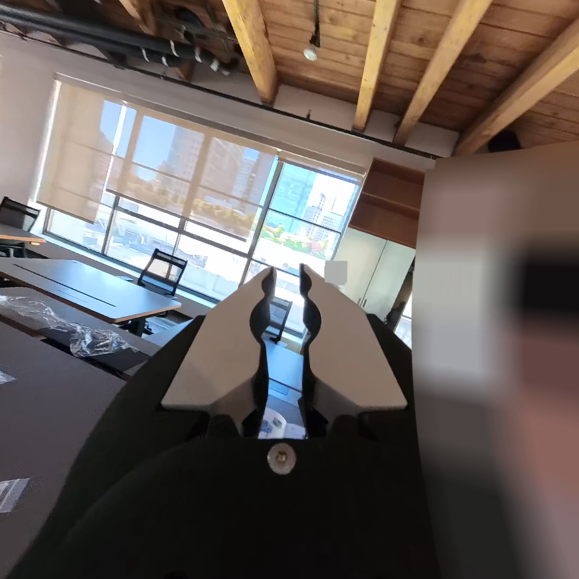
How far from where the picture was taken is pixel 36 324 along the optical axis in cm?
60.8

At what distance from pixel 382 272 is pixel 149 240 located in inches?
142.96

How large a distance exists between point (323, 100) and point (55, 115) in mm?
4224

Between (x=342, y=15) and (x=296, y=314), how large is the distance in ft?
10.454

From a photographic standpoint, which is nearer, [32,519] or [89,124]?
[32,519]

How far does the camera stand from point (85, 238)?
416.1 cm

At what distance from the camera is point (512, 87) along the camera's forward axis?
81.30 inches

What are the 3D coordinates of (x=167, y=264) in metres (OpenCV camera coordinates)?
(-1.382, -0.279, 2.759)

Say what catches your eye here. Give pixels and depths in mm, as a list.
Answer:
- crumpled plastic bag (90, 338): 612 mm

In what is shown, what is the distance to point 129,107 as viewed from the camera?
3749 mm

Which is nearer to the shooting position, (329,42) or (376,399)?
(376,399)

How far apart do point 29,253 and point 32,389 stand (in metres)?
4.997

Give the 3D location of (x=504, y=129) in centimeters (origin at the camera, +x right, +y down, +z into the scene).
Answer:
(217.2, -161.0, 244.9)

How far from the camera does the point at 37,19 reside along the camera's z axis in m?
2.780

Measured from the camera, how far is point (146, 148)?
3798mm

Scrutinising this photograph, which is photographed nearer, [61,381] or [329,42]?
[61,381]

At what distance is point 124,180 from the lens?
3.905 metres

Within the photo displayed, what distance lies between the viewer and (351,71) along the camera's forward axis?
2570 mm
